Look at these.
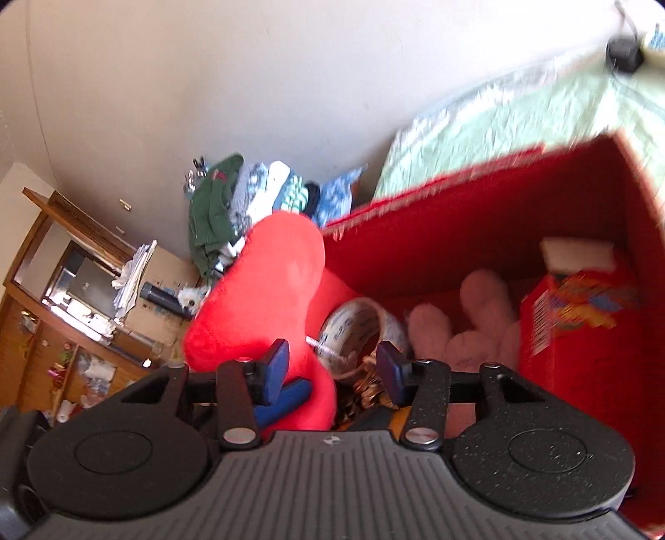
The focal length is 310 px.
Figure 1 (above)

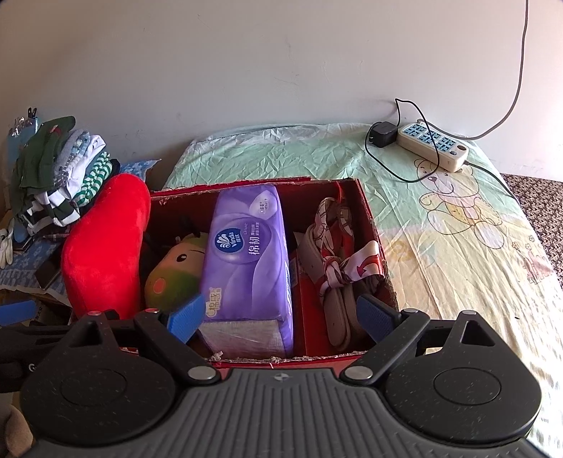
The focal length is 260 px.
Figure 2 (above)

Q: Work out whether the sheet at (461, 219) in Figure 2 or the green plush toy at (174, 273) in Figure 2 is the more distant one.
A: sheet
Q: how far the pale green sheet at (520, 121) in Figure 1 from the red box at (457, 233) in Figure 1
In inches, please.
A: 10.4
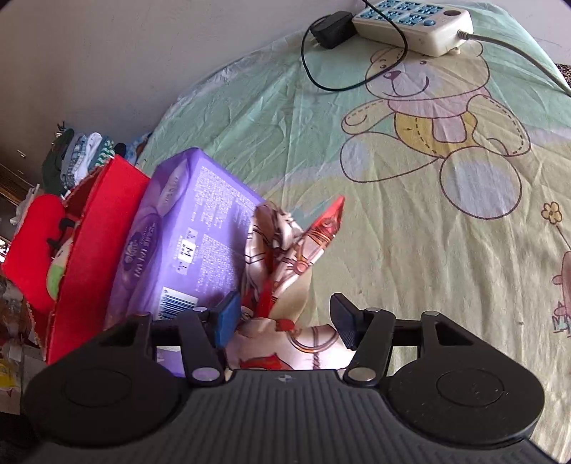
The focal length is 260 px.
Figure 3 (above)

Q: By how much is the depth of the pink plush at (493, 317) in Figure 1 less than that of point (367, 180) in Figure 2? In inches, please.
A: 10.1
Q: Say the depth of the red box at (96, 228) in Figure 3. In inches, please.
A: 6.7
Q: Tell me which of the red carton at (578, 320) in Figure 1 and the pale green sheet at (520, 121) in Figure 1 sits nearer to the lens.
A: red carton
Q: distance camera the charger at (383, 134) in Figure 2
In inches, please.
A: 19.9
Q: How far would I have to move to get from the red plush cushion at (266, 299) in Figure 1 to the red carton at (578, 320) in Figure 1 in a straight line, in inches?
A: 7.1
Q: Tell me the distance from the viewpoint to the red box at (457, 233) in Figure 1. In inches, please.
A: 8.0
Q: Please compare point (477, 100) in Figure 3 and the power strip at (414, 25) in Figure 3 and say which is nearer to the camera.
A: point (477, 100) in Figure 3
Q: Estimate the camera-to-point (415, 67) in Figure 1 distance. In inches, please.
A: 17.0
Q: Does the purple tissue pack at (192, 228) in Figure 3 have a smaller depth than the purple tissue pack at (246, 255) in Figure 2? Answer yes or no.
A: Yes.
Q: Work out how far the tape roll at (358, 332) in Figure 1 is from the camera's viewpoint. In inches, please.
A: 11.3
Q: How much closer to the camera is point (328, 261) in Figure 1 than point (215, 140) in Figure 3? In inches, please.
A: 2.3
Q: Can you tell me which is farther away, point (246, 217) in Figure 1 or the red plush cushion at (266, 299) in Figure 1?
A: point (246, 217) in Figure 1
